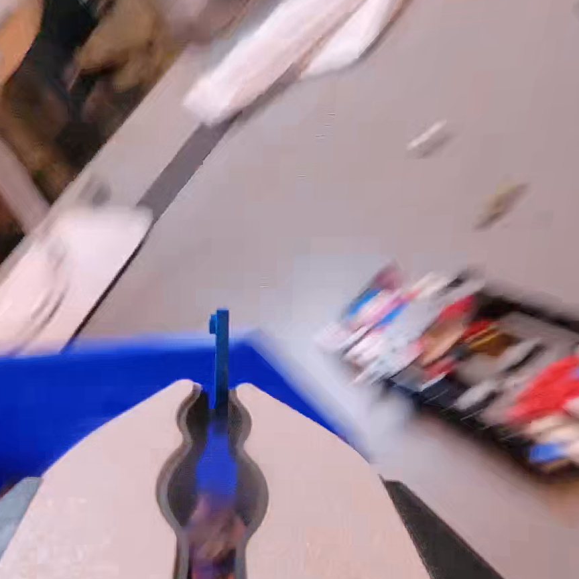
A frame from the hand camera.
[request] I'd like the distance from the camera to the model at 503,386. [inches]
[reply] Around 8.7 inches
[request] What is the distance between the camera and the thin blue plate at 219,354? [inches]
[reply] Around 5.1 inches
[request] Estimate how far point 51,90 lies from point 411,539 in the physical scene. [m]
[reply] Around 1.904 metres
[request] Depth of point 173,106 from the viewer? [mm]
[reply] Around 614 millimetres
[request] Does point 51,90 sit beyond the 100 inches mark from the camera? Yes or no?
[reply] No
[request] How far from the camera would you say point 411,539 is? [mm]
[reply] Around 79 millimetres
